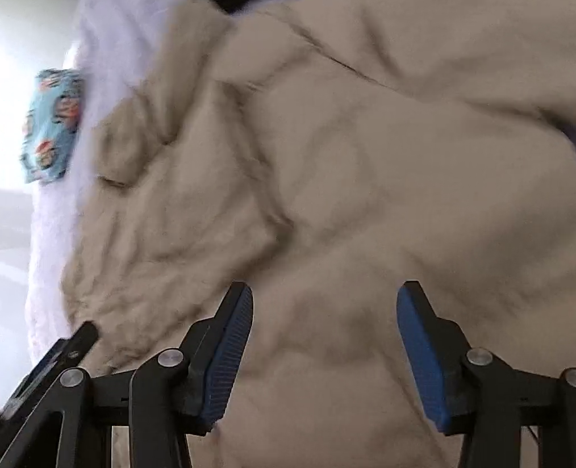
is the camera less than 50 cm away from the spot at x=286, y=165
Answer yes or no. yes
